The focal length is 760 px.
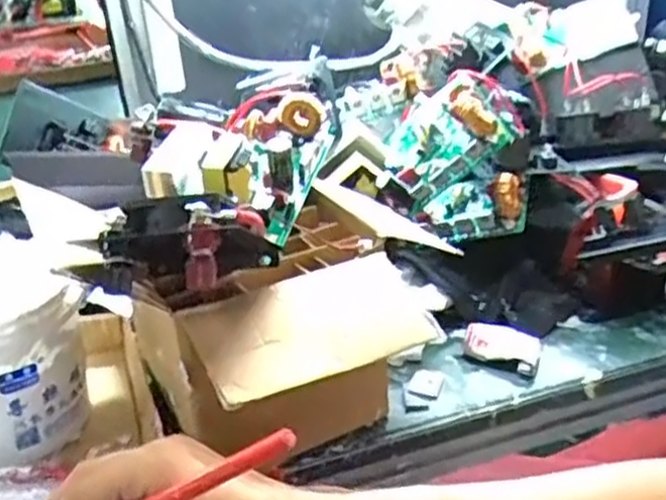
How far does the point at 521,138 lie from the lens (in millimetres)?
668

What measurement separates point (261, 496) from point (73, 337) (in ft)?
0.78

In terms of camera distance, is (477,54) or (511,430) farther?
(477,54)

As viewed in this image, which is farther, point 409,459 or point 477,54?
point 477,54

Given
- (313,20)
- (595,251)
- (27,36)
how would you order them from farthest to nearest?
(27,36), (313,20), (595,251)

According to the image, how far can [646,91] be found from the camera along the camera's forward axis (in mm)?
719

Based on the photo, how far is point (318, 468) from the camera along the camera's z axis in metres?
0.54

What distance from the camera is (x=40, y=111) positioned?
0.82 meters

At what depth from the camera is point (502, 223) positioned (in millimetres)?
658

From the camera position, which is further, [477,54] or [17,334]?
[477,54]

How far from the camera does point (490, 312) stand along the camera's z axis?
65.8 centimetres

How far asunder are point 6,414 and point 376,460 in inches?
10.01

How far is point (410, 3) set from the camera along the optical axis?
104.8 cm

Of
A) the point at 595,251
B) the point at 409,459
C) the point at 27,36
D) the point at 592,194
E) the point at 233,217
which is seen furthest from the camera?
the point at 27,36

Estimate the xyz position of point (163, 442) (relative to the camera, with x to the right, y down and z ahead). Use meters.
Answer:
(-0.083, 0.094, 0.377)

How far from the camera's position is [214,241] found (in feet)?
1.30

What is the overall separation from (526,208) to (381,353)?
29.3cm

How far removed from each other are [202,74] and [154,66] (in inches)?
2.30

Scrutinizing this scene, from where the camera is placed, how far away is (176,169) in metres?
0.57

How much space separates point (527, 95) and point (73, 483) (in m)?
0.58

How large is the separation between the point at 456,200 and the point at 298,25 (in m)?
0.44

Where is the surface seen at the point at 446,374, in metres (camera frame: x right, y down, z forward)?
(0.089, 0.097, 0.592)

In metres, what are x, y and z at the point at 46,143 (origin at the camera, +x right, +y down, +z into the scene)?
(-0.296, -0.110, 0.800)
